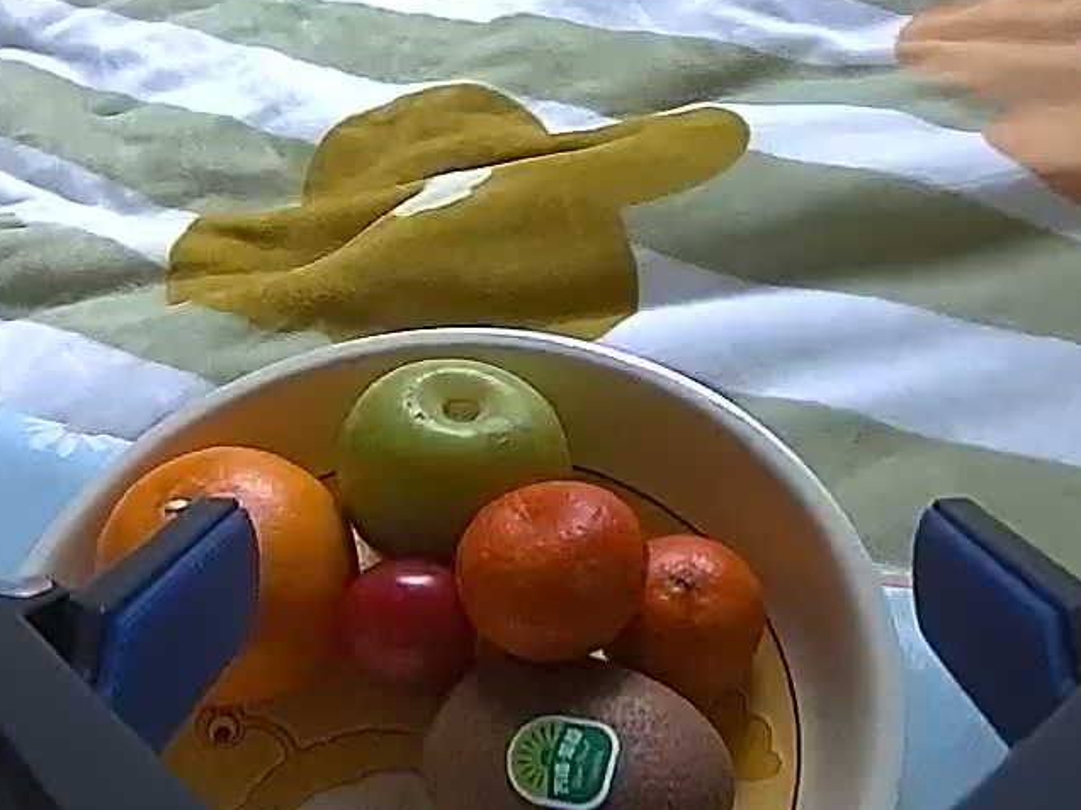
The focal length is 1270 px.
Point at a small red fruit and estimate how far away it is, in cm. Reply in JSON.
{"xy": [403, 620], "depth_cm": 25.1}
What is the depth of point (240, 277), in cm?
64.9
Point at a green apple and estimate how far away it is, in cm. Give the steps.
Location: (451, 450)
Edge pixels: (347, 513), (531, 385)
Size in pixels = √((531 - 347)² + (513 - 385)²) = 224 px
Real size ≈ 5.0 cm
Distance from the camera = focal length × real size / size in pixels = 1270 × 5.0 / 224 = 28.3 cm
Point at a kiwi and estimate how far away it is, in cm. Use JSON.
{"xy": [578, 765], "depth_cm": 22.0}
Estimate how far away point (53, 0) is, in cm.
89.7
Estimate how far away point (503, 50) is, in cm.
78.6
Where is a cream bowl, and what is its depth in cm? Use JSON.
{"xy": [833, 535], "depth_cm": 25.9}
